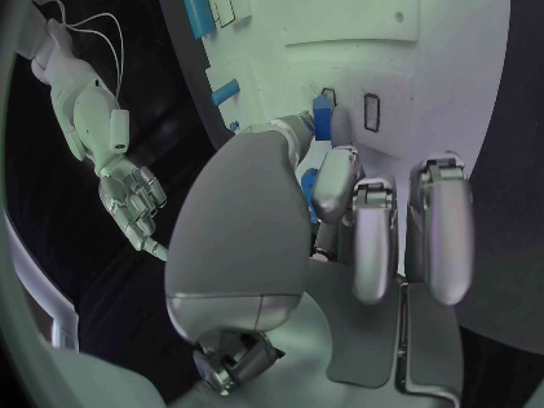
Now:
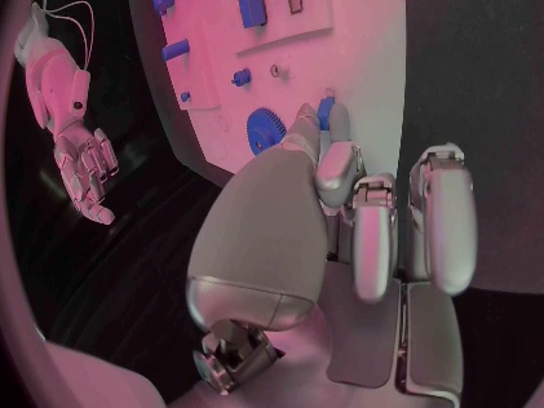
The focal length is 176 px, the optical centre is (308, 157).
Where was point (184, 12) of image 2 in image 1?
[229, 44]
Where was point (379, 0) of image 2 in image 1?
[451, 150]
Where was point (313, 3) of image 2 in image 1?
[389, 129]
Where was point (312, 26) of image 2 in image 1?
[383, 147]
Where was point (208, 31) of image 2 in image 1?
[261, 80]
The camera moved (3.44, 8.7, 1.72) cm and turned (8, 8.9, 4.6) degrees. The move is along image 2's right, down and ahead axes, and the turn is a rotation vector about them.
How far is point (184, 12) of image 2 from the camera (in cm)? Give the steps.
In image 1: (229, 44)
Lens distortion: too large to triangulate
Depth by eye ≈ 18.7 cm
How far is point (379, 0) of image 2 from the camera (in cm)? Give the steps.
In image 1: (451, 150)
Lens distortion: too large to triangulate
Depth by eye ≈ 9.4 cm
